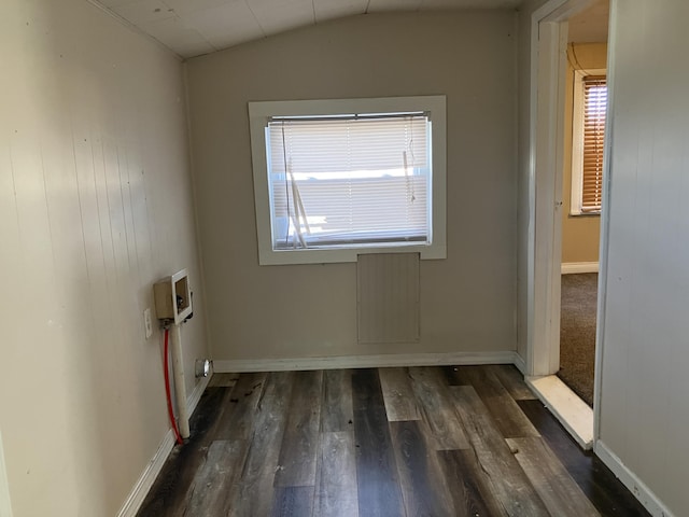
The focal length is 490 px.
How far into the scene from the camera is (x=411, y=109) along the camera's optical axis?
3.18 meters

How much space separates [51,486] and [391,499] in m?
1.29

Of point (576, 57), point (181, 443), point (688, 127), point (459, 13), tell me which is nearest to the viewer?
point (688, 127)

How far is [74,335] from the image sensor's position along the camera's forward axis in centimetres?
164

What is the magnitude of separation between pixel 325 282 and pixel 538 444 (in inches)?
64.5

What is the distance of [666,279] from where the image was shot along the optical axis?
179 centimetres

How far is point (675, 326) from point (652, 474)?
2.03ft

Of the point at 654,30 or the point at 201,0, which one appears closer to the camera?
the point at 654,30

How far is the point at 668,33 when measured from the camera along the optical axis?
173cm

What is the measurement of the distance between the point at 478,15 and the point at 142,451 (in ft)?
10.3

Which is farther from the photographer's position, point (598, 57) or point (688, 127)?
point (598, 57)

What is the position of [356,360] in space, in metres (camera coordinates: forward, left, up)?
(3.45, -0.09, -0.72)

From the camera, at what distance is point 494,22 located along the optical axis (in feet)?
10.3

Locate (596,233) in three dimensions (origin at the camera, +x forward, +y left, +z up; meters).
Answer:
(5.61, -2.91, 0.29)

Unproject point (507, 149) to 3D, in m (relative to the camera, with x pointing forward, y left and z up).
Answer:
(3.23, -1.09, 0.73)

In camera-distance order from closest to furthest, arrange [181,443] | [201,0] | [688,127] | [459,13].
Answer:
[688,127] < [201,0] < [181,443] < [459,13]

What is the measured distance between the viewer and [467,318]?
3.42m

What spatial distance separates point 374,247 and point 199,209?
1204 mm

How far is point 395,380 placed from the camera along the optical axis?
3229 mm

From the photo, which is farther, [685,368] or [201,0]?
[201,0]

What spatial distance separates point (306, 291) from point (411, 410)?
1083 millimetres

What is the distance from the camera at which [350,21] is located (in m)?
3.10

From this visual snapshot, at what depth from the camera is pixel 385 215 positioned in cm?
335
